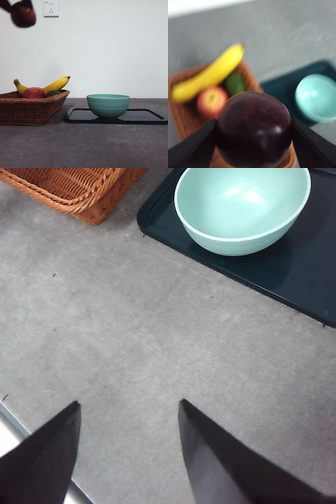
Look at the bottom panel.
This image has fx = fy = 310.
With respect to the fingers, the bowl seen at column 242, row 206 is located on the right.
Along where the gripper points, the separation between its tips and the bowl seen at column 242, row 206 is 27.3 centimetres.
